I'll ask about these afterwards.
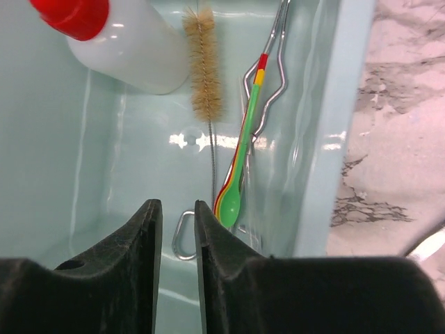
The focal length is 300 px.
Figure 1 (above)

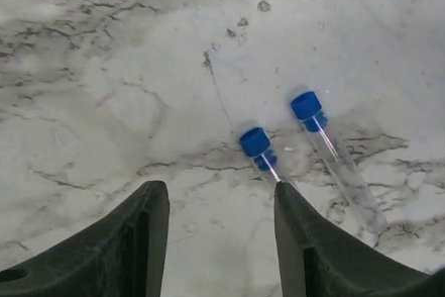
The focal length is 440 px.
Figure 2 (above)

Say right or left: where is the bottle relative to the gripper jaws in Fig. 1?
left

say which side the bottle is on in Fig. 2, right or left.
right

